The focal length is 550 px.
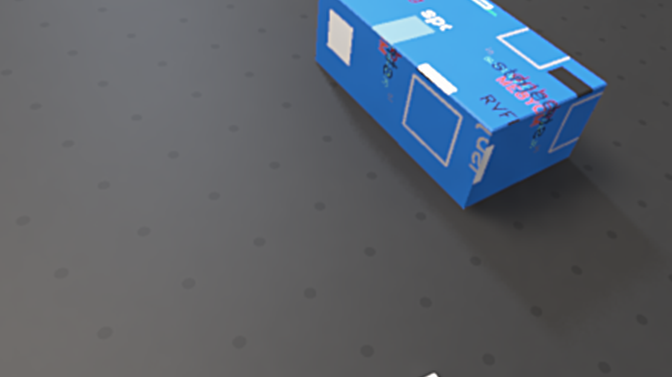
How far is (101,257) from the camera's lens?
230 millimetres

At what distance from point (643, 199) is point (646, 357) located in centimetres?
9.9

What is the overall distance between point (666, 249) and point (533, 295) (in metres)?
0.082

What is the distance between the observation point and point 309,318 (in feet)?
0.710

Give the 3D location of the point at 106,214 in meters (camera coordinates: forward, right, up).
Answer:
(0.246, -0.098, -0.011)

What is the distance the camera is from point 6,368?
0.642ft

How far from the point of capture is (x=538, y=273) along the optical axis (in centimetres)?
23.9

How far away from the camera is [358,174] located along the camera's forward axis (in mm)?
275

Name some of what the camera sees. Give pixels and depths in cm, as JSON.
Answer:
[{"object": "box", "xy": [452, 77], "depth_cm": 25.3}]

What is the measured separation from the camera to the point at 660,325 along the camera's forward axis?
224mm

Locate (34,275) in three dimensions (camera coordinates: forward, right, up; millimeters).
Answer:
(222, -116, -34)

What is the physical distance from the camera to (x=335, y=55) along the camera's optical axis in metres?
0.318

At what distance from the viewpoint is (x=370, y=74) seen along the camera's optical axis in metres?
0.293

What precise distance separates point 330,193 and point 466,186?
0.065 meters
